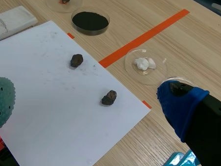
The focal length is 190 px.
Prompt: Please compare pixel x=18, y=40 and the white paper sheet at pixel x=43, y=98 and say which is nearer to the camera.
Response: white paper sheet at pixel x=43, y=98

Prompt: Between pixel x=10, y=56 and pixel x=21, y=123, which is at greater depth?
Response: pixel x=10, y=56

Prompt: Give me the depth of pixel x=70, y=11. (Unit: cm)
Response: 45.6

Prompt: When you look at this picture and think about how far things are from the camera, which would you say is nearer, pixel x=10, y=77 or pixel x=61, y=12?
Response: pixel x=10, y=77

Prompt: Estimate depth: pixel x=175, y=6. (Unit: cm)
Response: 53.2

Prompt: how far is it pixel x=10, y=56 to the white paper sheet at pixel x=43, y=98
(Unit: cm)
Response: 11.7

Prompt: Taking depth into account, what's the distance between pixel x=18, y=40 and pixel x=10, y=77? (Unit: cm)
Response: 9.3

